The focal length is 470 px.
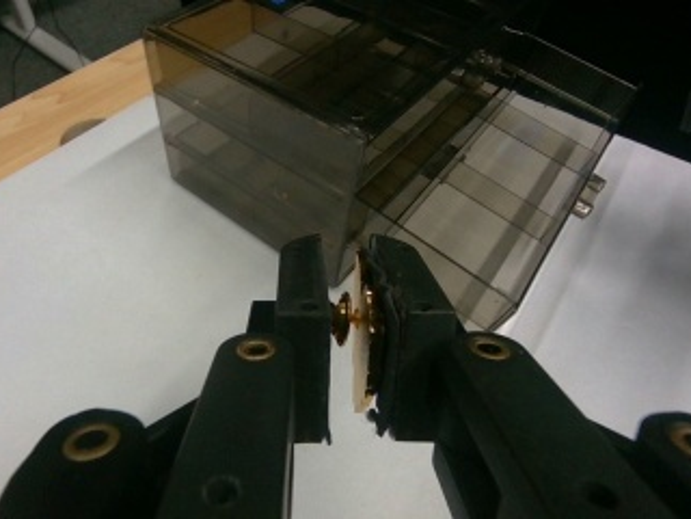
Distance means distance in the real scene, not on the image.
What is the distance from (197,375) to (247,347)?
0.168 metres

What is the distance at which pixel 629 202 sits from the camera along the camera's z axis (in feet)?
1.137

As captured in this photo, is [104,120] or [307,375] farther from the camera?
[104,120]

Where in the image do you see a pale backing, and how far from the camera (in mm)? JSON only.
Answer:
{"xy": [361, 353], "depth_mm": 90}

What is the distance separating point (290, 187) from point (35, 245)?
0.510 ft

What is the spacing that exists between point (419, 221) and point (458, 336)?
0.759ft

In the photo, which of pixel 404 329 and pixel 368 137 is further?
pixel 368 137

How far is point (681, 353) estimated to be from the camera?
0.275 metres

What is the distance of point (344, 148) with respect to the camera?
0.192 meters

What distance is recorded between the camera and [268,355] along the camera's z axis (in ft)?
0.231

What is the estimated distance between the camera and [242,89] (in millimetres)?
206

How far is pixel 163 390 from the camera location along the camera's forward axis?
21.6 centimetres

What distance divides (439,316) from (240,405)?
3.6cm

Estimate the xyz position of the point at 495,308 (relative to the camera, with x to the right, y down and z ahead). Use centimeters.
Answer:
(6.5, 2.1, 21.1)

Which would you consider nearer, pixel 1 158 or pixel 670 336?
pixel 670 336

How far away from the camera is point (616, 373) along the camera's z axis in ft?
0.853

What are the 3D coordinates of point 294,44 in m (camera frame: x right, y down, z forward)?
(-0.032, -0.136, 0.294)

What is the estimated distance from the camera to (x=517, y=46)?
1.143 feet

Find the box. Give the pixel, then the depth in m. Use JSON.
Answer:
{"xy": [275, 130], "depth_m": 0.210}
